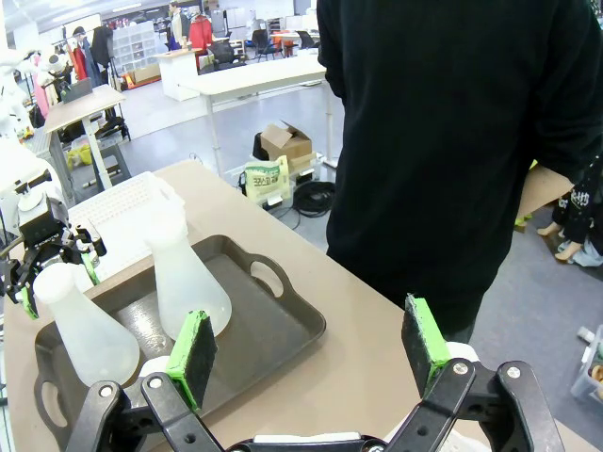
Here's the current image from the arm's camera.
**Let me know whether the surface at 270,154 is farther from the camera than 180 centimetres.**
Yep.

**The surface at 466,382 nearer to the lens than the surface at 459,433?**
Yep.

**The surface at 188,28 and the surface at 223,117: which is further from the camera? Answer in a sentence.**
Between the surface at 223,117 and the surface at 188,28, the one that lies farther from the camera is the surface at 188,28.

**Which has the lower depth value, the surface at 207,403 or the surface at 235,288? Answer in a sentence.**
Between the surface at 207,403 and the surface at 235,288, the lens is nearest to the surface at 207,403.

